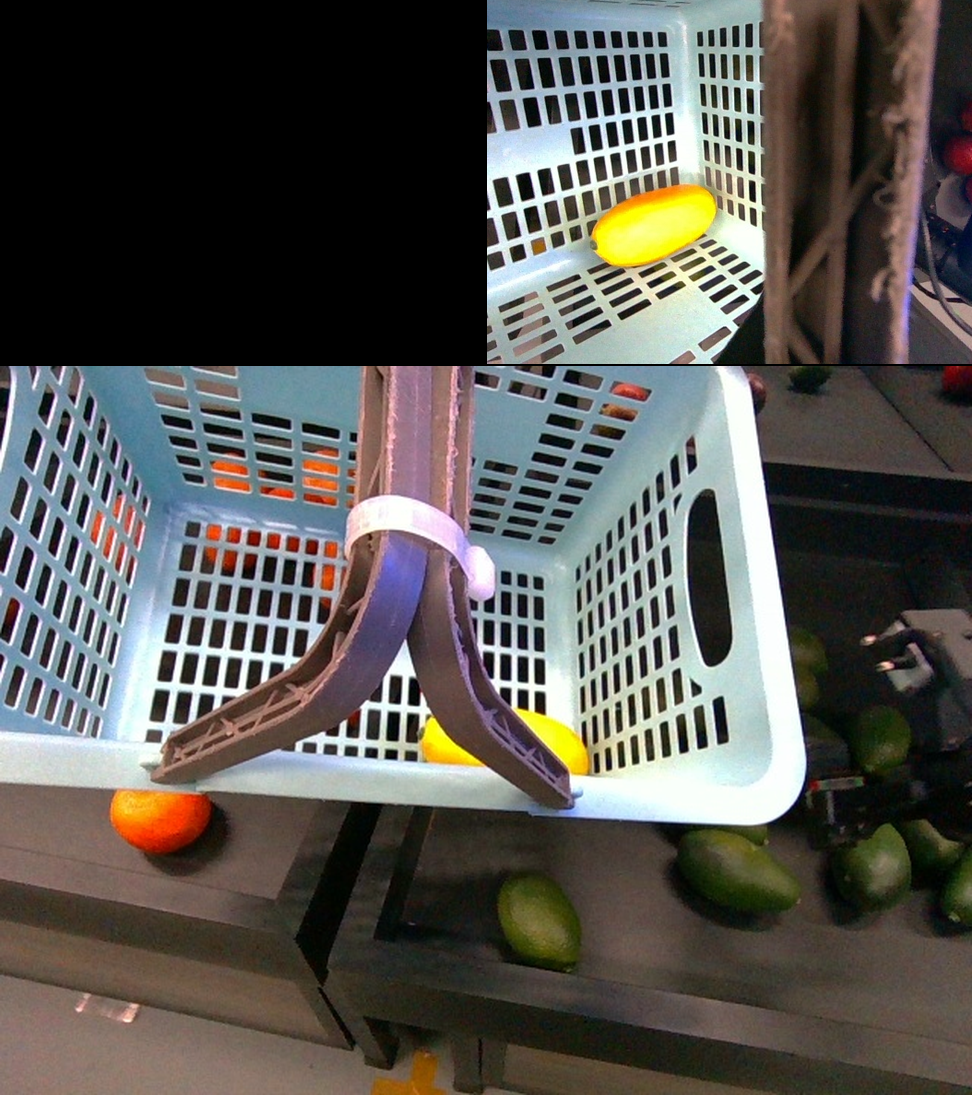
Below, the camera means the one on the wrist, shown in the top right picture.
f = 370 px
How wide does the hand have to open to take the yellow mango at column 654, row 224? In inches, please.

Probably around 2.4 inches.

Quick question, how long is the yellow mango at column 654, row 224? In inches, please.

About 4.3 inches, I think.

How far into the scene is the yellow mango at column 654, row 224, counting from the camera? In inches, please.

The yellow mango at column 654, row 224 sits about 12.3 inches away.

